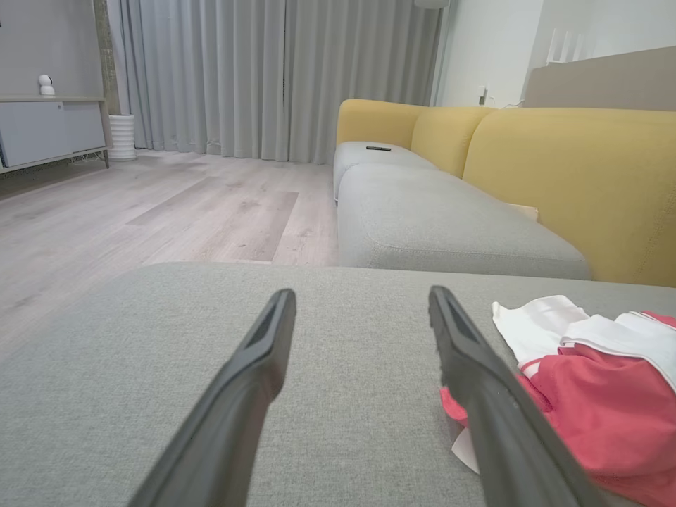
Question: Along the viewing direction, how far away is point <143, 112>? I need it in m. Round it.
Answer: 3.67 meters

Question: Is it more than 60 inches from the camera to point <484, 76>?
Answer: Yes

